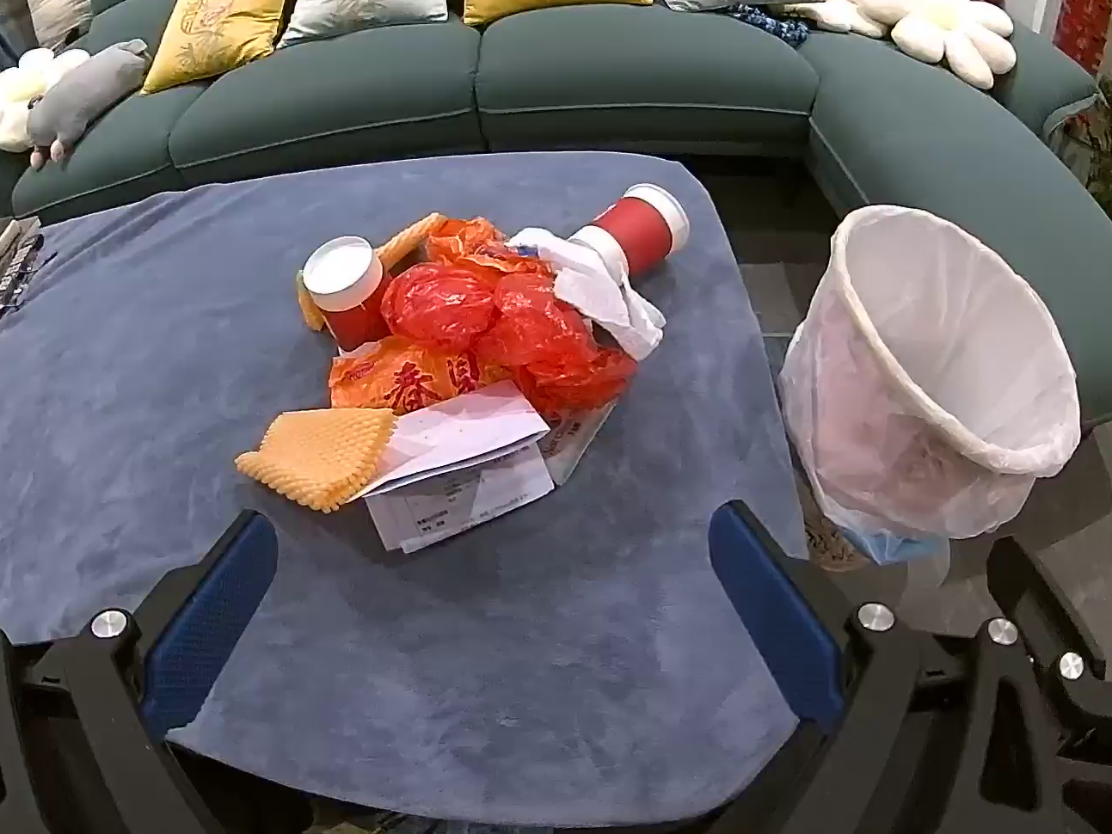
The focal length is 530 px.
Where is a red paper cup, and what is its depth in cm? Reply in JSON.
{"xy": [346, 278], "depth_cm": 33.1}
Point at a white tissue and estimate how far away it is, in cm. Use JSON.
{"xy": [584, 282], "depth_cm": 29.2}
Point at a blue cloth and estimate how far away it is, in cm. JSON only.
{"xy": [561, 662], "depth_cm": 24.9}
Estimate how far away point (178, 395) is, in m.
0.397
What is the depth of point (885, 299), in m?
0.381
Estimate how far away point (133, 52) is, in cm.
112.5
